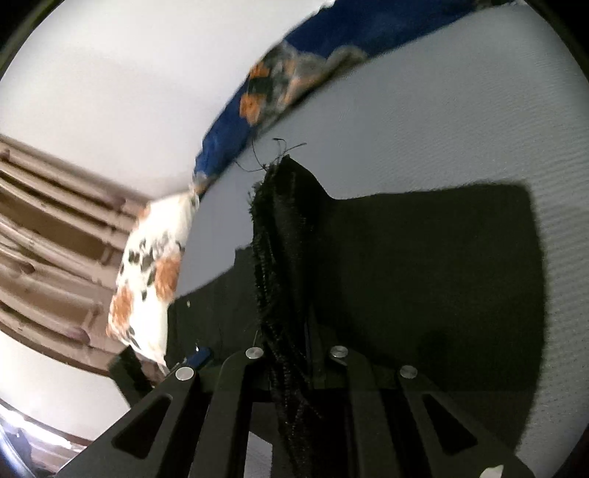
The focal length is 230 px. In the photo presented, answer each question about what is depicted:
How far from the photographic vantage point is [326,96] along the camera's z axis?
0.31m

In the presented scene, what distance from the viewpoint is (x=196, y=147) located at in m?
0.66

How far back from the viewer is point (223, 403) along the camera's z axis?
0.163 feet

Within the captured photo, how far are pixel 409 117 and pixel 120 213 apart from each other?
116.8 centimetres

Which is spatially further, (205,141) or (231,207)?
(205,141)

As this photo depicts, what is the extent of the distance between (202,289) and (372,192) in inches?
13.02

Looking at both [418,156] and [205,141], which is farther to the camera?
[205,141]

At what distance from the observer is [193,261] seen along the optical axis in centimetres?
55.5

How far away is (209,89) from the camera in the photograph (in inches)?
17.42

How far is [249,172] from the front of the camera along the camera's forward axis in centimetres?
44.2

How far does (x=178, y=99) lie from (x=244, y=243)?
48.5 cm

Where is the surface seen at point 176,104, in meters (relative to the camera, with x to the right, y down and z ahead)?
(-0.329, -0.408, 0.480)

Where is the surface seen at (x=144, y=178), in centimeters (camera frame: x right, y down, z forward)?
(-67.0, -31.5, 81.9)

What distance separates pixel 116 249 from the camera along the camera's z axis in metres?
0.82

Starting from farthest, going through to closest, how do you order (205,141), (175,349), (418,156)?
(205,141)
(175,349)
(418,156)

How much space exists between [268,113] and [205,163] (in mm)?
259

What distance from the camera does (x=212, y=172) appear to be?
599 millimetres

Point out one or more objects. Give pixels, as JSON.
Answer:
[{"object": "pants", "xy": [423, 276]}, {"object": "pant leg", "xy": [287, 228]}, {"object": "wooden headboard", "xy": [44, 235]}]
